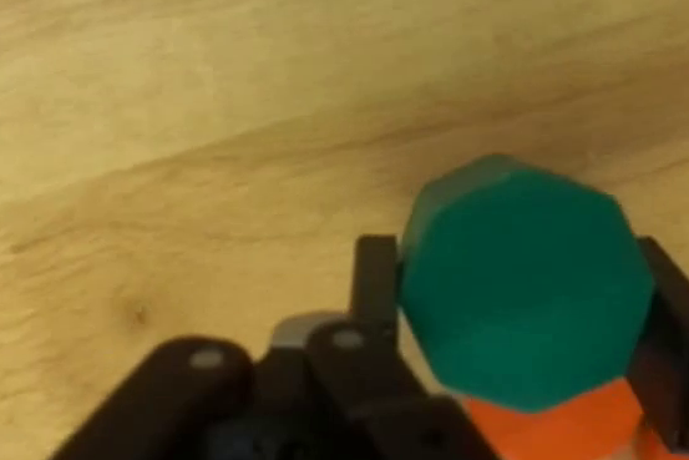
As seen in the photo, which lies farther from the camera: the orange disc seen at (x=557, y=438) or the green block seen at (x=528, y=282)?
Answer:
My answer is the orange disc.
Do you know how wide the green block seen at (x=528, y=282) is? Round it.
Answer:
I'd estimate 4 centimeters.
